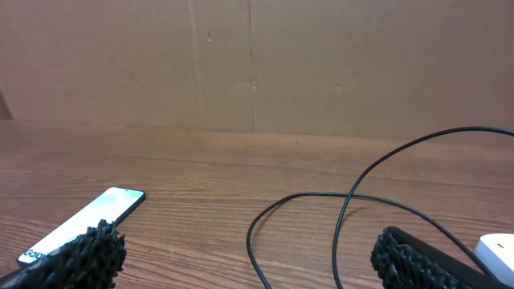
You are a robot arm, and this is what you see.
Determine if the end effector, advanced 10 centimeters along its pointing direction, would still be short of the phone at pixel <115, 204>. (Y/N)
Y.
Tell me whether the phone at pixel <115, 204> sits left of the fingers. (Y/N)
Y.
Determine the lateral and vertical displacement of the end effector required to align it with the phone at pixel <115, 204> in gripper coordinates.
Left: 22.0 centimeters, then down: 18.4 centimeters.
